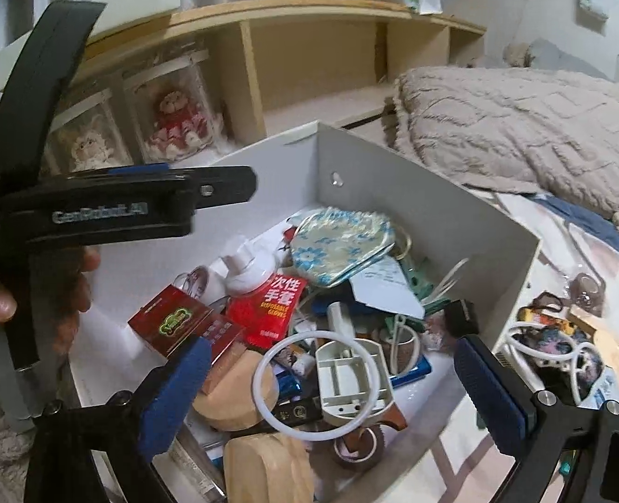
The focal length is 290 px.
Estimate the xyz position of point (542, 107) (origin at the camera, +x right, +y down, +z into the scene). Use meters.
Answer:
(0.469, -0.302, 0.387)

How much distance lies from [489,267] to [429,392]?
4.80 inches

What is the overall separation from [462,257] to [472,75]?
0.501m

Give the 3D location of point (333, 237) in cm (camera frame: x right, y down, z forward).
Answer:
(2.3, -1.3, 27.1)

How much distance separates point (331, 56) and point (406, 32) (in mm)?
298

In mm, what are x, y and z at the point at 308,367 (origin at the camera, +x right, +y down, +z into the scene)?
(-2, 89, 207)

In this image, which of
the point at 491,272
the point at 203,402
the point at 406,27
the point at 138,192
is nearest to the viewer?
the point at 138,192

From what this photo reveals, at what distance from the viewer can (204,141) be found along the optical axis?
0.490 metres

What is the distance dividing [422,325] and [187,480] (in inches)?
8.40

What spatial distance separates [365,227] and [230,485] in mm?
254

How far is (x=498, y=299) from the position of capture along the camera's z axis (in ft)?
0.715

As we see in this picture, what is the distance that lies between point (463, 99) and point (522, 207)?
224mm

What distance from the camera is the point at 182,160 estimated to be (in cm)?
48.6

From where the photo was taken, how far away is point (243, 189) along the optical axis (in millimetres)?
137

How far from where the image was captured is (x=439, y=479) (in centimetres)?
15.1

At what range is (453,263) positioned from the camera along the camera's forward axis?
249 mm

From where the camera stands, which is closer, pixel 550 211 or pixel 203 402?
pixel 203 402

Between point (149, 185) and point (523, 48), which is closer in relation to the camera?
point (149, 185)

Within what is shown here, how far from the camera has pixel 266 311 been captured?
0.730ft

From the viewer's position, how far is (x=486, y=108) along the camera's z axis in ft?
1.314

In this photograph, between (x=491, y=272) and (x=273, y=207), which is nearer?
(x=491, y=272)

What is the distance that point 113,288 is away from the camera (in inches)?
9.13

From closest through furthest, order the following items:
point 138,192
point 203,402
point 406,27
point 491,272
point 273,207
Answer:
point 138,192 → point 203,402 → point 491,272 → point 273,207 → point 406,27
